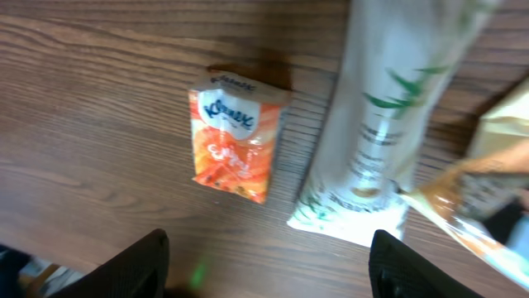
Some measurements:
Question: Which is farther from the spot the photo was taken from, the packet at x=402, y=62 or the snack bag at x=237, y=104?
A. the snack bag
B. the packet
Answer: A

